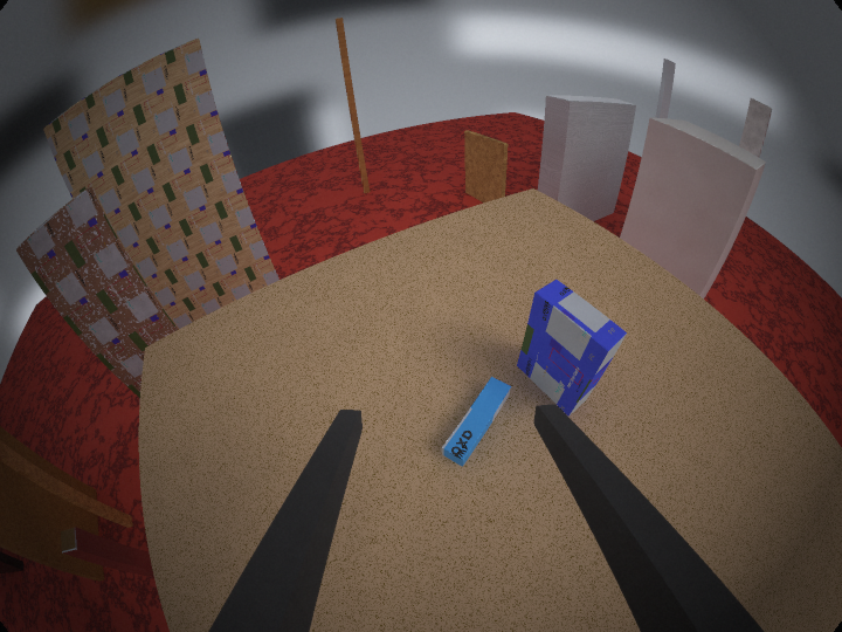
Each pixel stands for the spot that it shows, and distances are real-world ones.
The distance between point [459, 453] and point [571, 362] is 13 centimetres.
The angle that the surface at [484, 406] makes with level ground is 0 deg.
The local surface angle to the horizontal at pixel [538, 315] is 90 deg.
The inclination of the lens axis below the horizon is 46 deg.
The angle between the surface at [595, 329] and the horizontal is 1 deg.
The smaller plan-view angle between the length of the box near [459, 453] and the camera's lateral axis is 54 deg.
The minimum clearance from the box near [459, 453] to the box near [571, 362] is 3 centimetres.
